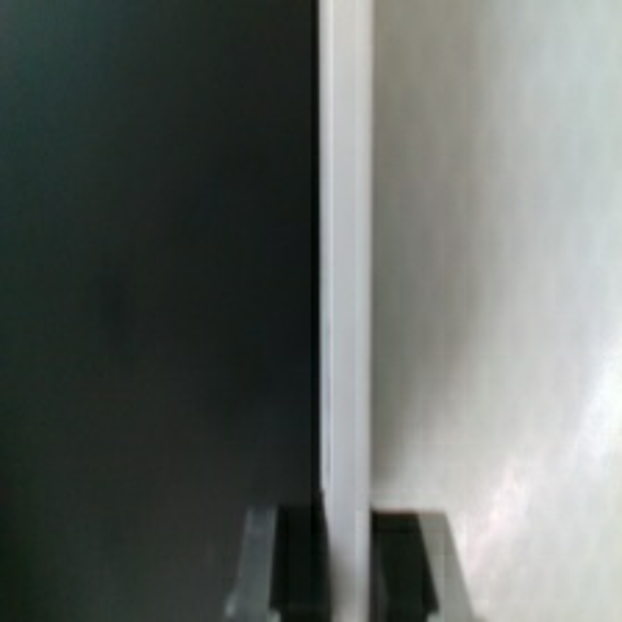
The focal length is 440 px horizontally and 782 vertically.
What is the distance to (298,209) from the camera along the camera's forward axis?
0.337ft

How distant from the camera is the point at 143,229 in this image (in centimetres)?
10.3

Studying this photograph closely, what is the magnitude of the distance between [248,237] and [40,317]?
0.167 feet

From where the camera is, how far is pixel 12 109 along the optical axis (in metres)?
0.099

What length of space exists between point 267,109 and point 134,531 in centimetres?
6.8

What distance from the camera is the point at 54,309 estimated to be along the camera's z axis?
0.343 feet

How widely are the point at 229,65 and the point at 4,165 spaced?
54mm

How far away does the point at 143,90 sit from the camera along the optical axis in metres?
0.099

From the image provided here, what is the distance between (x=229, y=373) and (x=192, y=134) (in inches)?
1.29

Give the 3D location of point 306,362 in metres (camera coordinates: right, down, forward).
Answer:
(-0.002, 0.008, 0.107)

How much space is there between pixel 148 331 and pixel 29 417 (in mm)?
32

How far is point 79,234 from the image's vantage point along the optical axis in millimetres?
103

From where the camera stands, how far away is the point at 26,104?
9.9 cm

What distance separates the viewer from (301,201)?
0.103 metres

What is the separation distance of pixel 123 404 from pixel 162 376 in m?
0.010

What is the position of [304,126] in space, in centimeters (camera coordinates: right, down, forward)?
(-0.3, -2.3, 10.1)

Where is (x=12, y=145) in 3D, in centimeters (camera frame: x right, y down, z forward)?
(-6.9, -2.1, 10.0)

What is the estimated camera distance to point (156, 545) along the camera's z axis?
0.112m
